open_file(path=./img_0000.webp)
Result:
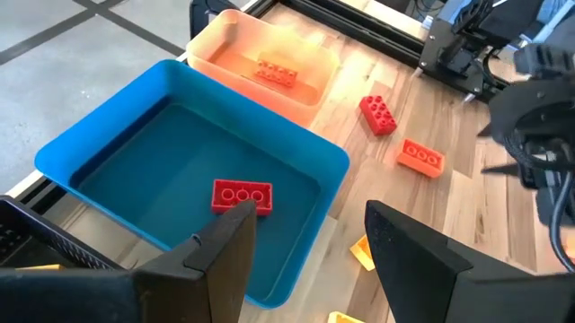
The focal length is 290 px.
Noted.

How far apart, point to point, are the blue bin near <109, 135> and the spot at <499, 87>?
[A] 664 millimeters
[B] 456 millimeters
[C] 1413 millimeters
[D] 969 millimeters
A
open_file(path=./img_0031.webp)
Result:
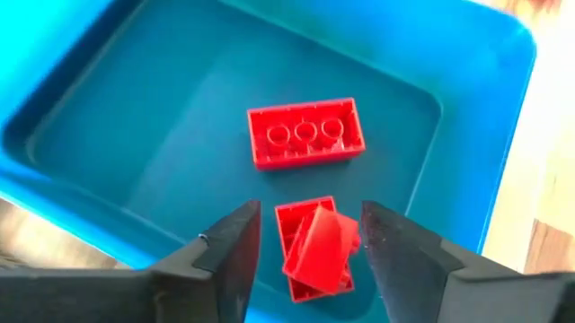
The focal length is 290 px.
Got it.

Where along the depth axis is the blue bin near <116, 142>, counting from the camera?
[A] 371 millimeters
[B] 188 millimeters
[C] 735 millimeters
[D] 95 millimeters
B
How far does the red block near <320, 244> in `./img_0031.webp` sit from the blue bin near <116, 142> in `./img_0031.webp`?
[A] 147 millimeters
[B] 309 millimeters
A
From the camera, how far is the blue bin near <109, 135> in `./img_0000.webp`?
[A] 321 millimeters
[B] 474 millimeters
A
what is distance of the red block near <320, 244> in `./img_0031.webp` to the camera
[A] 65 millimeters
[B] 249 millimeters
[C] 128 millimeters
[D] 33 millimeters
C
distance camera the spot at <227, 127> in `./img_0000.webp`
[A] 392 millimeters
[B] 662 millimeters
A
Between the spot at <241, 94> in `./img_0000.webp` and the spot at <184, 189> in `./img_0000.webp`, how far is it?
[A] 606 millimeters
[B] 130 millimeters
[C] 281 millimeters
B
